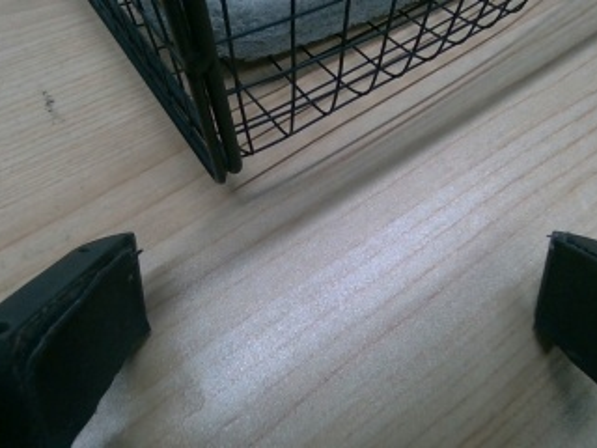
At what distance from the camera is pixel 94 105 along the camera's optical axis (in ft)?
0.420

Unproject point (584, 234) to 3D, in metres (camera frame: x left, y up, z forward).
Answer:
(-0.077, -0.003, 0.108)

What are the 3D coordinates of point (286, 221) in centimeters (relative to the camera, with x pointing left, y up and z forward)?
(0.3, 0.1, 11.0)

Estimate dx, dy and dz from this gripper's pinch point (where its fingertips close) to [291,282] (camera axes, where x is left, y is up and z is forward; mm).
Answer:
(11, -7, -12)

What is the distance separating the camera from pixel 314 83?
0.132 metres

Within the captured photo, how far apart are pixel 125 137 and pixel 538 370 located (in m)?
0.126

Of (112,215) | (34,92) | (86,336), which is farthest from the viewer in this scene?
(34,92)

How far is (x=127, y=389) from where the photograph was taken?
90 mm

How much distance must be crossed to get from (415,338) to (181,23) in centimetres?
8.1

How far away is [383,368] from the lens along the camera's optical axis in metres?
0.093

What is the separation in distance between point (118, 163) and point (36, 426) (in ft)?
0.263

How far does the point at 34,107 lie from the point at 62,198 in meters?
0.038

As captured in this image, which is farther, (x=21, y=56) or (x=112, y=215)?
(x=21, y=56)

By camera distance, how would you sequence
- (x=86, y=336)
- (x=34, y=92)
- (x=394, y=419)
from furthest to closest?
1. (x=34, y=92)
2. (x=394, y=419)
3. (x=86, y=336)

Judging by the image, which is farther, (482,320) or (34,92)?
(34,92)

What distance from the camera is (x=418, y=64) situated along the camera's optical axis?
0.130m

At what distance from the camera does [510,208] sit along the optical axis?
111 mm

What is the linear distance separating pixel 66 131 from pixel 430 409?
0.126 meters

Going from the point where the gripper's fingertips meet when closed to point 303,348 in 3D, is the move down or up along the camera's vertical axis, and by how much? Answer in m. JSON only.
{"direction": "down", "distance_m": 0.021}

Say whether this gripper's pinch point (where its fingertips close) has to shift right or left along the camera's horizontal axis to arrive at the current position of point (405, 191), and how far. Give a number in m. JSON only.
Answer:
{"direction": "right", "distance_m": 0.021}

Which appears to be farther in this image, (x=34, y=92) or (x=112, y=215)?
(x=34, y=92)

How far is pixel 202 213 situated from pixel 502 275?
3.15 inches

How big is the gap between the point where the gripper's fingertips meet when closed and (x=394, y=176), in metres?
0.028

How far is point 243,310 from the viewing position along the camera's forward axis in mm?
99

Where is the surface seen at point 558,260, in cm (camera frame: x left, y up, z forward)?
(-5.1, -0.7, 7.9)

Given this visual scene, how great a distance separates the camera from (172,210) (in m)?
0.111

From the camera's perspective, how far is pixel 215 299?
3.93 inches
